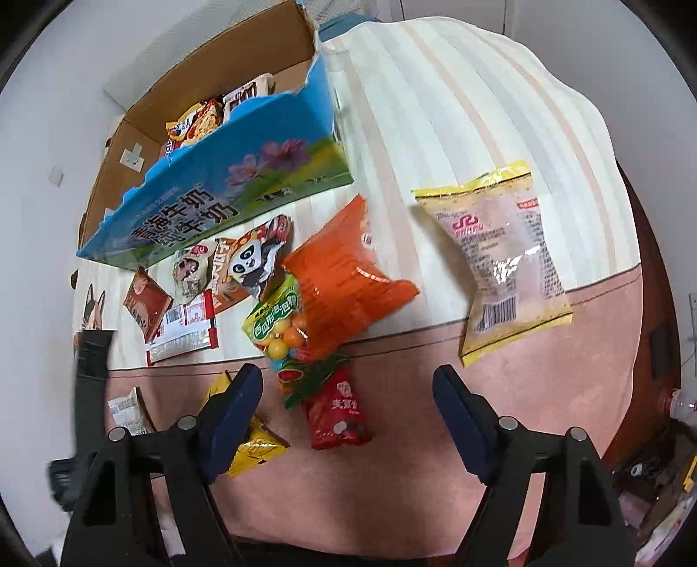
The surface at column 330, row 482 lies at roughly 21 centimetres from the camera.
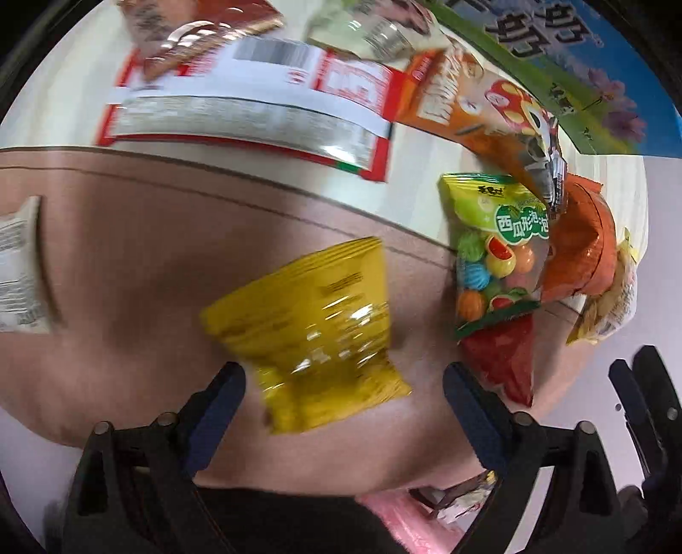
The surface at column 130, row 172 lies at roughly 8 centimetres from the camera.
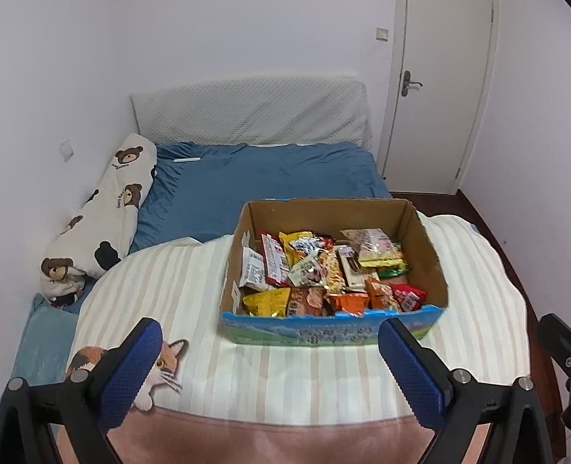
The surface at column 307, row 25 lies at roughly 146 centimetres from the camera.
